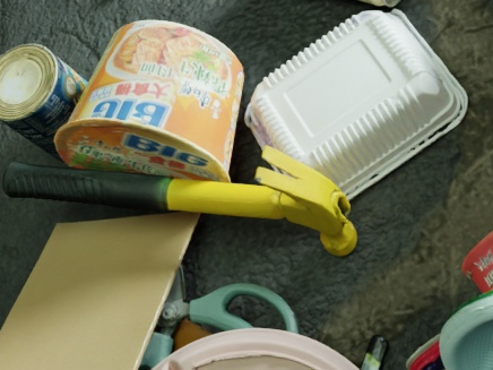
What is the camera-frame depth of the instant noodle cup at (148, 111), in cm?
88.8
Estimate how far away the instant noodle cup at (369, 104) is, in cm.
88.3
